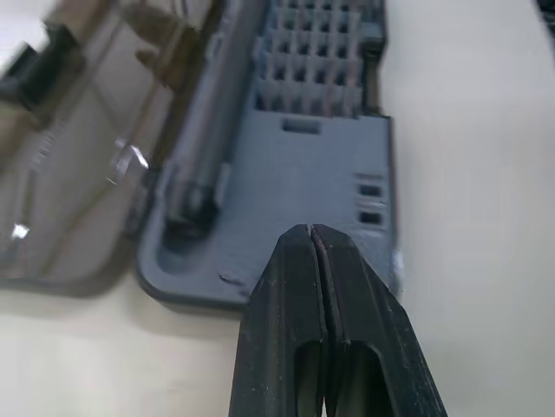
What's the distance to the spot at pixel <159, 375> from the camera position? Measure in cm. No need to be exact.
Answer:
9cm.
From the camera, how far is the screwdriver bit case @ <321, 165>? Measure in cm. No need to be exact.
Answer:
12cm.
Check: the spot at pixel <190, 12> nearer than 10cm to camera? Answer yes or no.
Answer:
No.
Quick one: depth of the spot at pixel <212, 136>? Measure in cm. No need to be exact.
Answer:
12cm.
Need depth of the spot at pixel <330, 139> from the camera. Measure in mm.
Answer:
123mm.
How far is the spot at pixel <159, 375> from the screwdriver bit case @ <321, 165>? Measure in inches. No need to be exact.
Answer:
3in.
